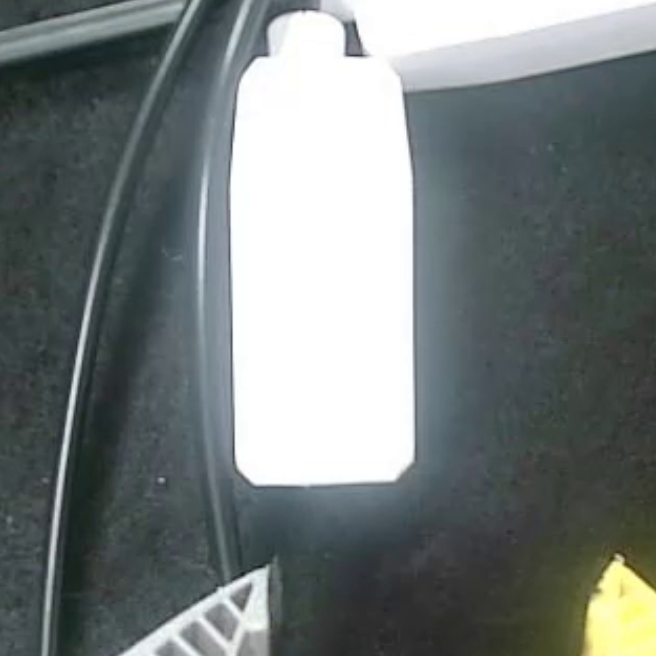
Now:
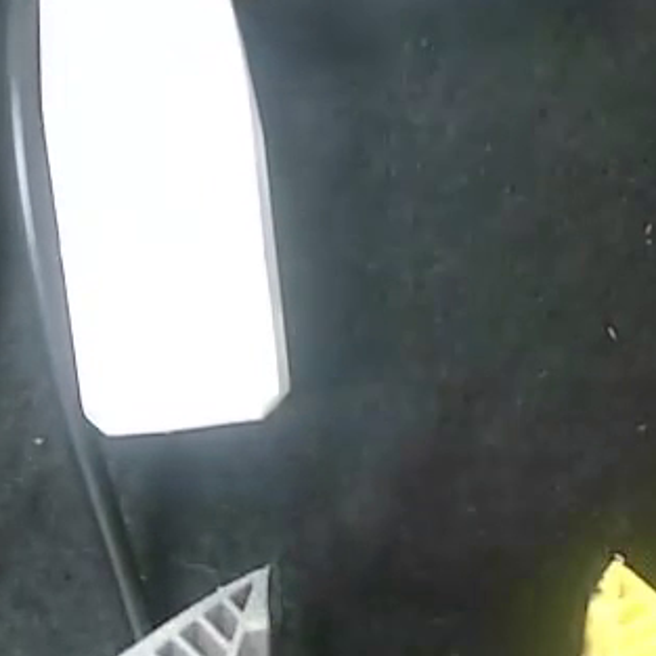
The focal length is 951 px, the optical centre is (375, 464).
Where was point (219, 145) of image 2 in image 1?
[383, 235]
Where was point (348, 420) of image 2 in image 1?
[450, 485]
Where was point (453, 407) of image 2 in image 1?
[549, 481]
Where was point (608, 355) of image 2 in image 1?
out of view
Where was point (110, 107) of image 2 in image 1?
[291, 194]
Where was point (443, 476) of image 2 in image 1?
[533, 545]
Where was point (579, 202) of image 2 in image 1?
out of view
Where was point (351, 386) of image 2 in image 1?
[455, 454]
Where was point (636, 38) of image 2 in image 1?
out of view
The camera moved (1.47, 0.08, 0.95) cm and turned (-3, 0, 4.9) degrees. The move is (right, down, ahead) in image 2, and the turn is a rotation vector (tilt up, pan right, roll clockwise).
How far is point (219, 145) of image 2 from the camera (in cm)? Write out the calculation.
Same point in image 1: (383, 235)
Lens distortion: small
Without the rotation = (383, 235) rotated by (3, 0, -4.9) degrees = (361, 182)
Parallax in x = 361 − 219 = 142 px
Pixels from centre = 361 − 375 = -14 px
Depth = (focal length × move right − pixels from centre × move ahead) / parallax = (951 × 1.47 − (-14) × 0.95) / 142 = (1397.97 − (-13.3)) / 142 = 1411.27 / 142 = 9.9 cm
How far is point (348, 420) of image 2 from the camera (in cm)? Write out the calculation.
Same point in image 1: (450, 485)
Lens distortion: small
Without the rotation = (450, 485) rotated by (3, 0, -4.9) degrees = (449, 429)
Parallax in x = 449 − 348 = 101 px
Pixels from centre = 449 − 375 = 74 px
Depth = (focal length × move right − pixels from centre × move ahead) / parallax = (951 × 1.47 − 74 × 0.95) / 101 = (1397.97 − 70.3) / 101 = 1327.67 / 101 = 13.1 cm
